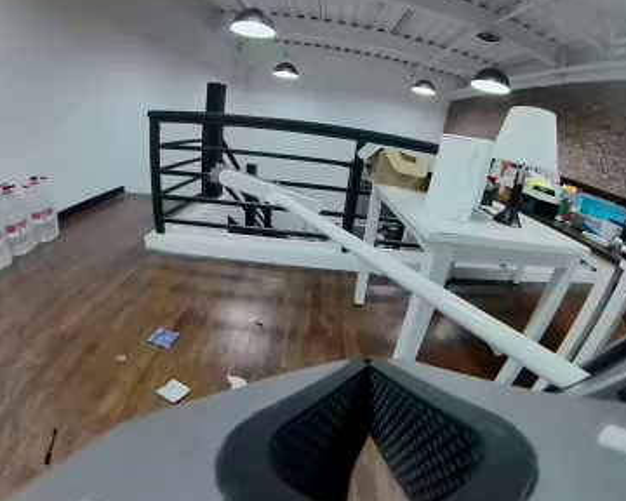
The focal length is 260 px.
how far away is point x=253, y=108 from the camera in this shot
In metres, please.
5.802
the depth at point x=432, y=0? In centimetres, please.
216.6
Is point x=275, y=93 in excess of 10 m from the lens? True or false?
false
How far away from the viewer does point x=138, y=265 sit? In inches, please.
67.4
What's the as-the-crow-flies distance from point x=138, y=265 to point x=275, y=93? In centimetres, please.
547.8
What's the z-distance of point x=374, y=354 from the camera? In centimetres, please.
120.9
